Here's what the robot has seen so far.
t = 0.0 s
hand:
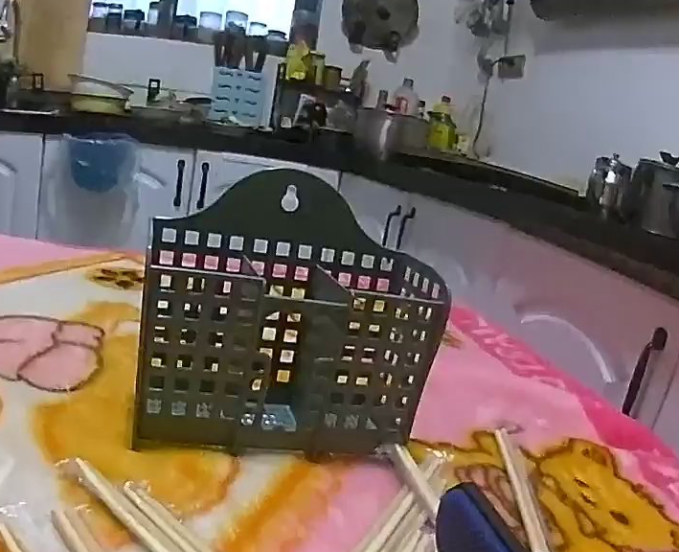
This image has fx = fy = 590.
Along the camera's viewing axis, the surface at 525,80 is 70.2 inches out.
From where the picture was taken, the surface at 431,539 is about 11.2 inches away.
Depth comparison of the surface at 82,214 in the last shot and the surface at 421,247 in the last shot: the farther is the surface at 82,214 in the last shot.
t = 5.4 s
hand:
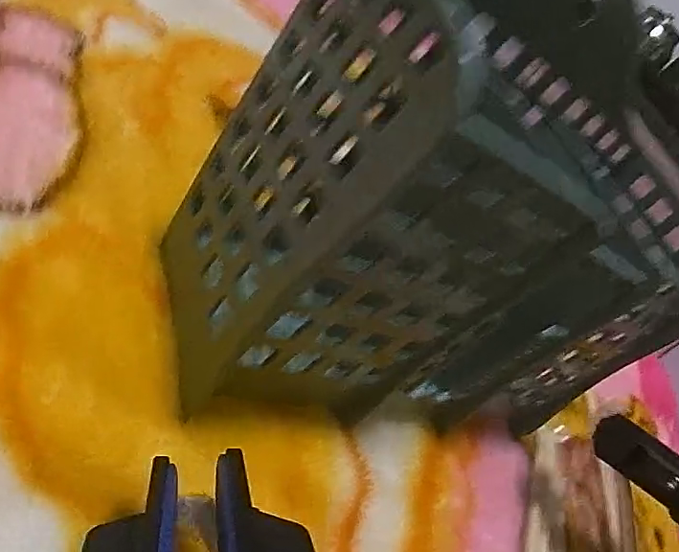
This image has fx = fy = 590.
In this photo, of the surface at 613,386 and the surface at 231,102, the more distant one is the surface at 613,386.
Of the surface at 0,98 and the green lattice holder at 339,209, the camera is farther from the surface at 0,98.
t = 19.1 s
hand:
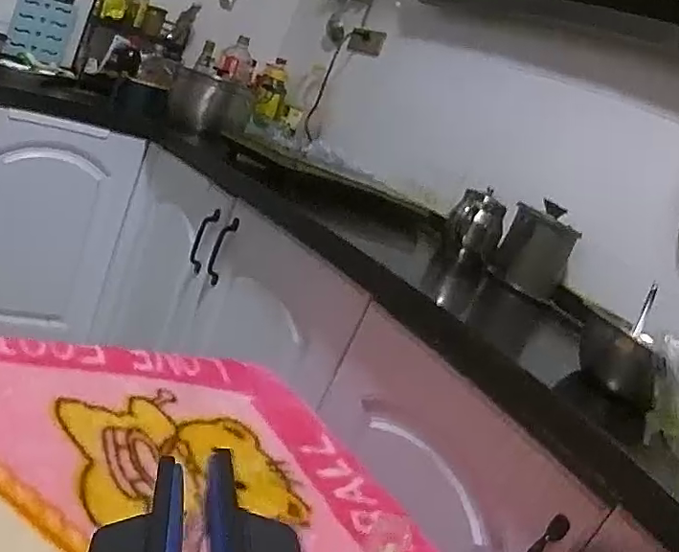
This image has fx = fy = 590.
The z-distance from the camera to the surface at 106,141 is 49.2 inches.
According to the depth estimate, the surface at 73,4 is 60.4 inches from the camera.
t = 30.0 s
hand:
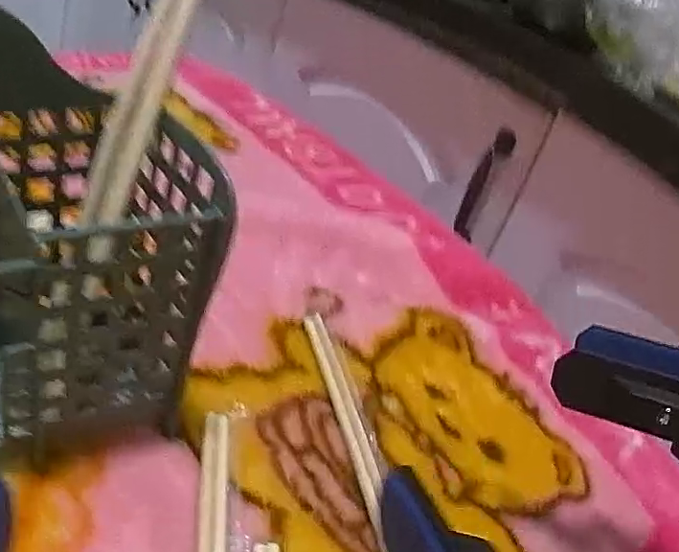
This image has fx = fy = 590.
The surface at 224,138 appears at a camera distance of 19.8 inches.
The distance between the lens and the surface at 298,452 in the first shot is 13.8 inches.
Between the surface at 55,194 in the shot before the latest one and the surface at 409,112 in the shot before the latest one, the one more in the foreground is the surface at 55,194 in the shot before the latest one.
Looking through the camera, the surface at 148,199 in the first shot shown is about 59.7 inches away.
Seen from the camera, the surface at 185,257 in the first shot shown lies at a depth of 14.4 inches.
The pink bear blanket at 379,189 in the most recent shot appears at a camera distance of 20.3 inches.
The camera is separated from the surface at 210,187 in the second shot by 6.6 inches.
